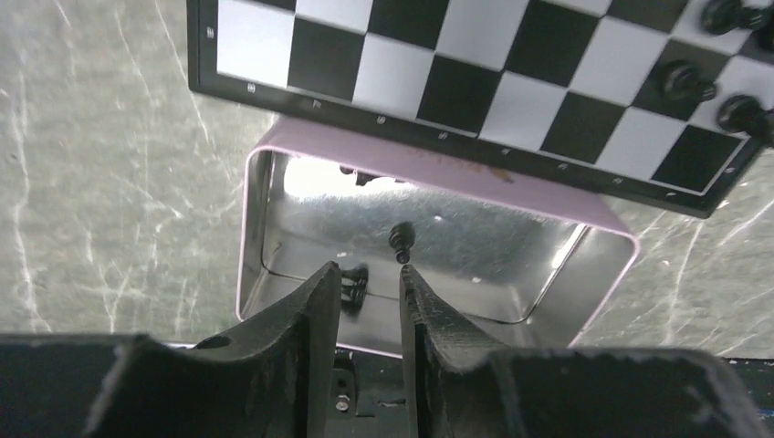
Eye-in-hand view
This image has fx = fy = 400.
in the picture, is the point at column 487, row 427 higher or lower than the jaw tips The point at column 487, row 427 is lower in the picture.
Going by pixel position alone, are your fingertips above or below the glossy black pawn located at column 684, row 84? The fingertips appear below the glossy black pawn located at column 684, row 84 in the picture.
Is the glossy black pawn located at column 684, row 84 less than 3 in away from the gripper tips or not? No.
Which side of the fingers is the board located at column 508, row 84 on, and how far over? About 2.4 in right, I think.
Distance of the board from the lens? 7.2 in, roughly.
